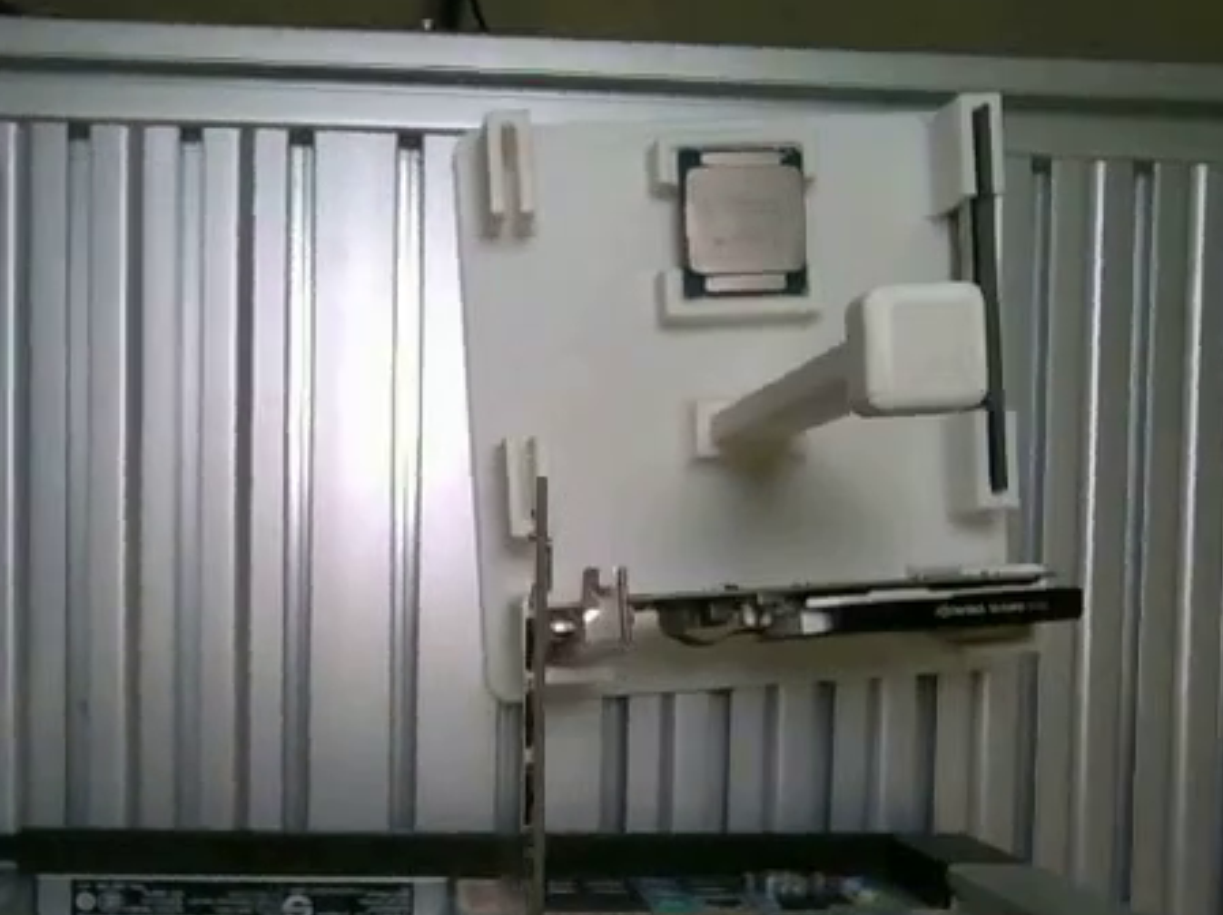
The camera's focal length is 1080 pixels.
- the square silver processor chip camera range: 37.6 cm.
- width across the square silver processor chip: 4.3 cm.
